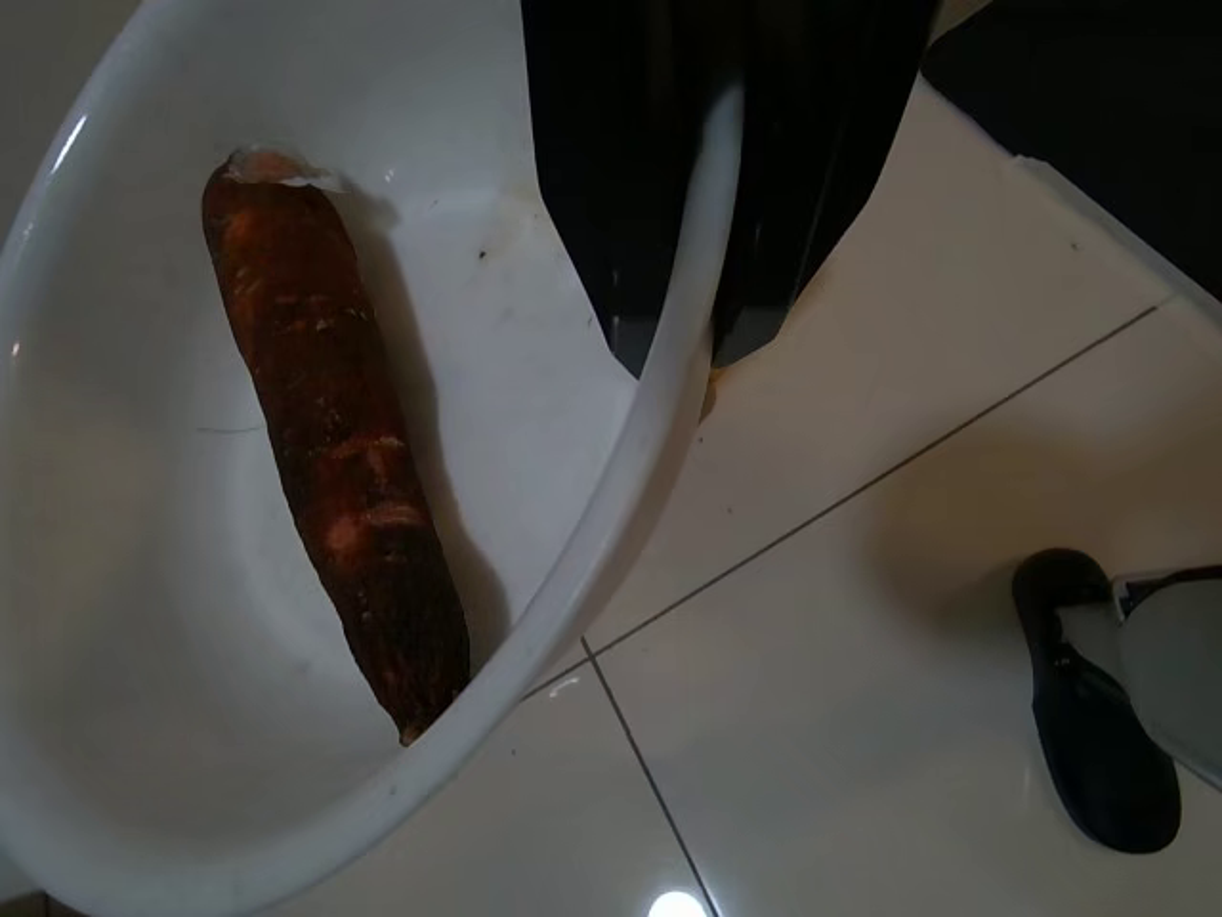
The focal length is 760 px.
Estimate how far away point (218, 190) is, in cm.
14.7
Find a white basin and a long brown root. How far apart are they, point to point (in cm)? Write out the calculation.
White basin: at (115, 767), depth: about 12.3 cm
Long brown root: at (344, 438), depth: about 12.6 cm
Offset across the image: about 6.5 cm
Depth offset = 12.6 - 12.3 = 0.3 cm
Straight-line distance = sqrt(offset across the image^2 + depth offset^2) = sqrt(6.5^2 + 0.3^2) = 6.5 cm
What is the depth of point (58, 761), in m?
0.123
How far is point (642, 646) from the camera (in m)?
0.664
